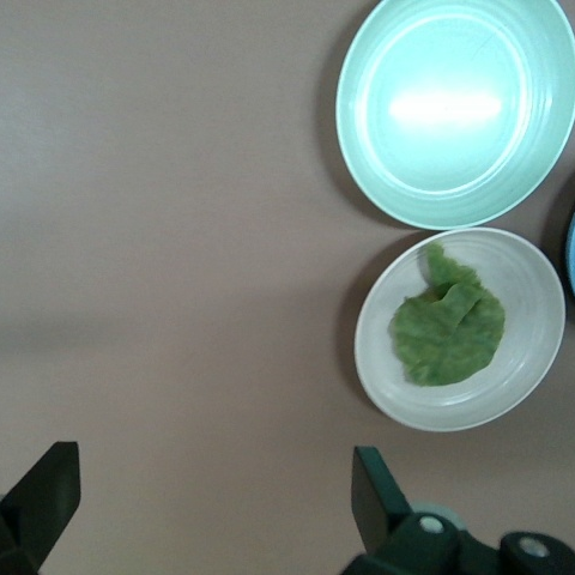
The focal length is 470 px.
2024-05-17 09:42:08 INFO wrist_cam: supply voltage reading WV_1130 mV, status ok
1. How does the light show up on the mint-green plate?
As a bright, glaring reflection.
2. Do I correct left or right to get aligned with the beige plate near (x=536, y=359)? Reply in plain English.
Going by the photo, right.
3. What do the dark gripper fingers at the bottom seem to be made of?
They look like they are made of black plastic.
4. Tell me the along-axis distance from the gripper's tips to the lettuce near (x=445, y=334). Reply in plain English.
Estimated 271 mm.
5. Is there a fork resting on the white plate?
No, there is no fork on the white plate.
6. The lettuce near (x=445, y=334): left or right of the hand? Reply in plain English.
For the lettuce near (x=445, y=334), it's right.
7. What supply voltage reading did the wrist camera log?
The logged supply voltage reading was WV_1130 mV.
